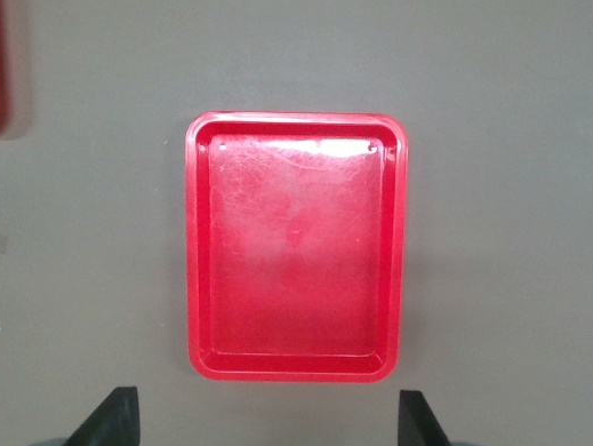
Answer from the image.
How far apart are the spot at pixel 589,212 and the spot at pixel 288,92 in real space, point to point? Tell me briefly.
Around 41.1 cm.
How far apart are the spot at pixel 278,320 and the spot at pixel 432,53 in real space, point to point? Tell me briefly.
Around 38.6 cm.
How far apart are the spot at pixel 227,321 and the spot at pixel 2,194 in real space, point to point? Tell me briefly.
Around 33.0 cm.
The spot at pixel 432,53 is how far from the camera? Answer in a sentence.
The camera is 54.1 cm from the spot at pixel 432,53.
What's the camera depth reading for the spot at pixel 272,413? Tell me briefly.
Close to 59.0 cm.
